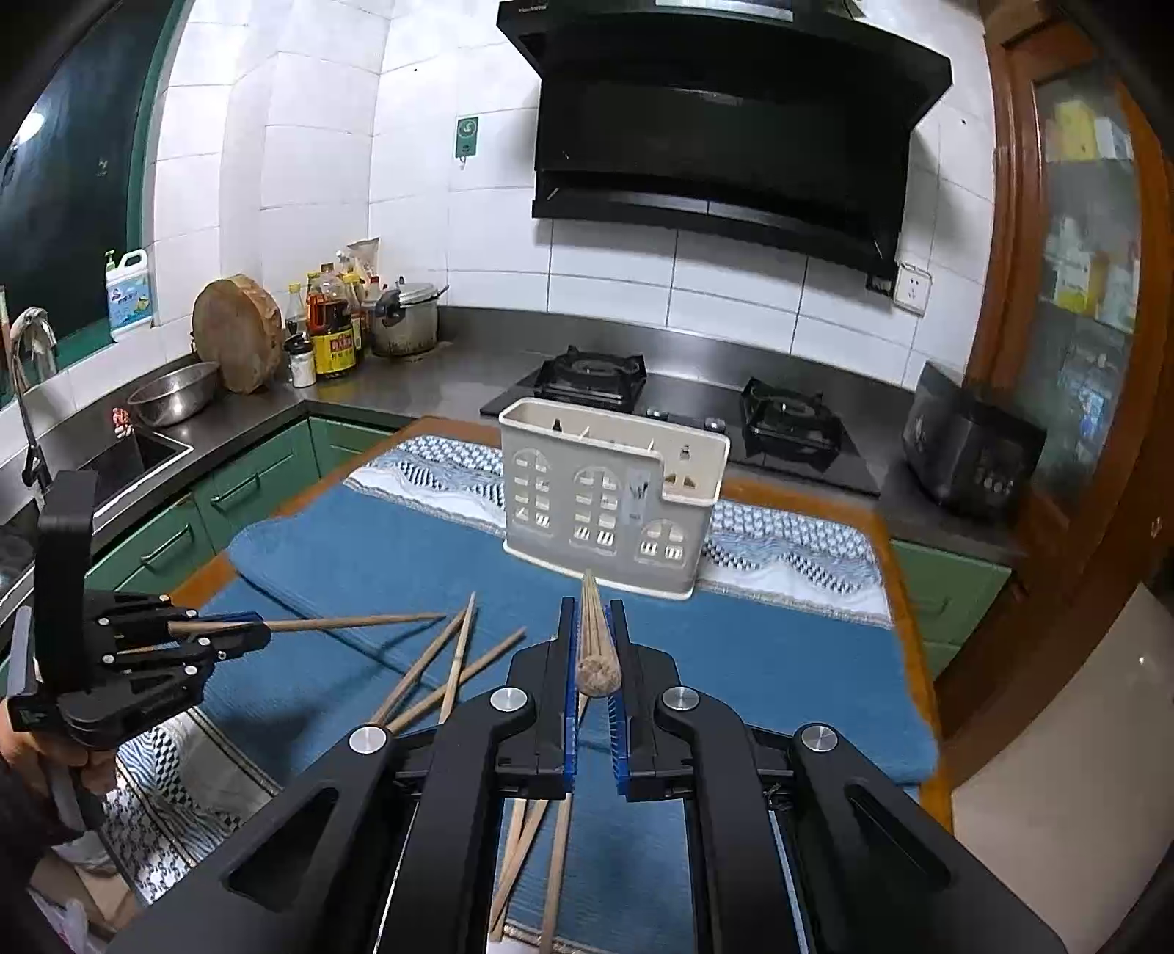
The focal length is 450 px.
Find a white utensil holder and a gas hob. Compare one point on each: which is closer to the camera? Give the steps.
White utensil holder: pixel (610, 507), depth ≈ 38.0 cm
Gas hob: pixel (595, 375), depth ≈ 91.5 cm
Comparison: 38.0 < 91.5
Closer: white utensil holder
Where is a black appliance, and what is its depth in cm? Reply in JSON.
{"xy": [969, 456], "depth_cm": 58.6}
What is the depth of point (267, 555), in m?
0.381
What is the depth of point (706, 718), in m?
0.069
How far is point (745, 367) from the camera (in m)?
1.062
